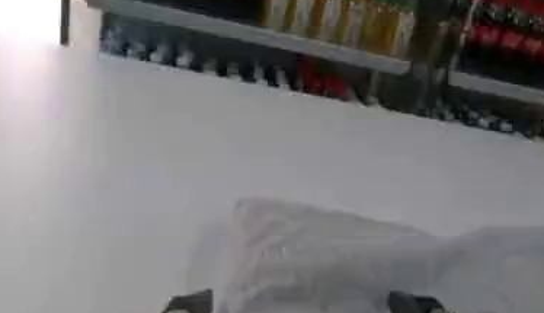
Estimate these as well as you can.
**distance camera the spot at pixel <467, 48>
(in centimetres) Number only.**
141.6

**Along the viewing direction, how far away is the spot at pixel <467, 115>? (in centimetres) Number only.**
152.9

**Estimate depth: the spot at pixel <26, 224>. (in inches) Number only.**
10.4

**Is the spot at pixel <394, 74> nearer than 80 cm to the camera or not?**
no

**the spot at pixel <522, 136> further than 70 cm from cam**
yes

